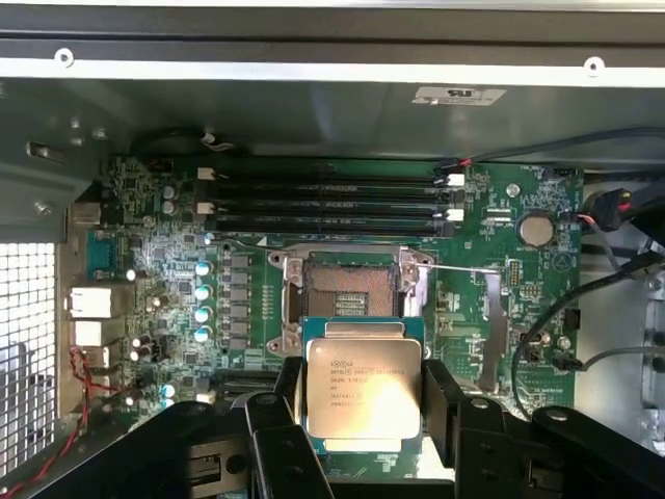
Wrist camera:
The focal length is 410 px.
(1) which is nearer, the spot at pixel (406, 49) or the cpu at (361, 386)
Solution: The spot at pixel (406, 49)
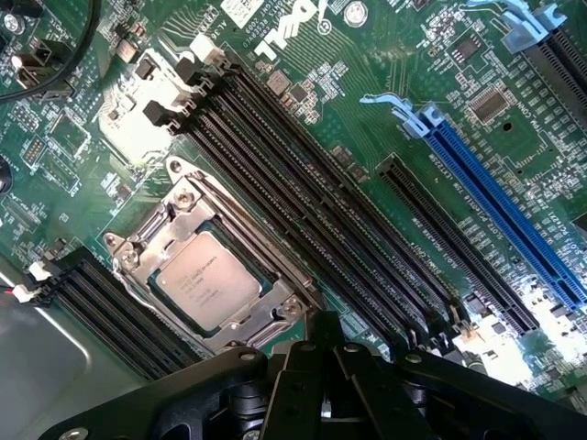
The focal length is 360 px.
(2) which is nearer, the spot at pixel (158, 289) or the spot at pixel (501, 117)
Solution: The spot at pixel (501, 117)
